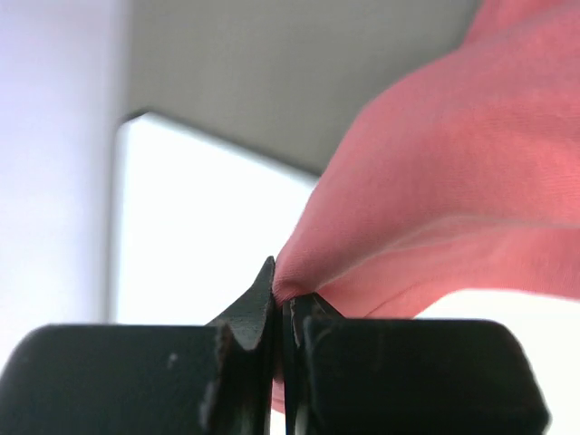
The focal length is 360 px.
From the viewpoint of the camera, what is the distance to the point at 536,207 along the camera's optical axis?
0.147m

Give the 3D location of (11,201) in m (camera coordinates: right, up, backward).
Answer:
(-0.228, 0.015, -0.287)

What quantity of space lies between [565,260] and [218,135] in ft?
0.760

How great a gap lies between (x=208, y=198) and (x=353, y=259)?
0.186 meters

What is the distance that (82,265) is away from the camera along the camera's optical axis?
36.8 cm

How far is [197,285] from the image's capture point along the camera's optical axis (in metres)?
0.324

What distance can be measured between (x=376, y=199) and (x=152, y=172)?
243 mm

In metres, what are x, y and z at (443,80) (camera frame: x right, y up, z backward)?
(0.071, 0.065, -0.164)

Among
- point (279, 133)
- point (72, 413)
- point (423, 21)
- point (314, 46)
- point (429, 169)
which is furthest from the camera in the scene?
point (279, 133)

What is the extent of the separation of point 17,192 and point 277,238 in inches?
8.60

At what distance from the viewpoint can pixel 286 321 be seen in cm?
8.4

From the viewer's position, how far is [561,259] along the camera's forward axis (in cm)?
16.4

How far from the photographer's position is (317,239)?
13.2 cm

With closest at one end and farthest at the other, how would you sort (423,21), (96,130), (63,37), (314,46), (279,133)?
(423,21)
(314,46)
(279,133)
(63,37)
(96,130)

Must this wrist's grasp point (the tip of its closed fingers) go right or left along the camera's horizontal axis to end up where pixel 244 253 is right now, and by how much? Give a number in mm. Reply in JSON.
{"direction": "left", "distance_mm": 34}

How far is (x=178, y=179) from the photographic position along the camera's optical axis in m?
0.307

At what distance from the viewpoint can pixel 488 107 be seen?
0.142 meters

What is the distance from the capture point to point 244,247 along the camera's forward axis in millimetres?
285

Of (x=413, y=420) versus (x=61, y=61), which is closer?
(x=413, y=420)

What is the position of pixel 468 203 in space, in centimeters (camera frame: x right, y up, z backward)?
(7.4, 0.7, -14.8)

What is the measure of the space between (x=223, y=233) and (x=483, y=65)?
0.698 ft

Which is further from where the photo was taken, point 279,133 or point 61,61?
point 61,61

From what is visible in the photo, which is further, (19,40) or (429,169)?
(19,40)

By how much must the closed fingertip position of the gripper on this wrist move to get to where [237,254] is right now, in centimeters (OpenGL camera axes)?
(-4.0, -1.0, -14.1)

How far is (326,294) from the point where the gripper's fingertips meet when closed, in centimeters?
2.7

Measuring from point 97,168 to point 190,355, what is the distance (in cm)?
36.2

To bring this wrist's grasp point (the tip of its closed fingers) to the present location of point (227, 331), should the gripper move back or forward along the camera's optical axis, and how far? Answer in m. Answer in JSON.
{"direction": "back", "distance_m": 0.114}
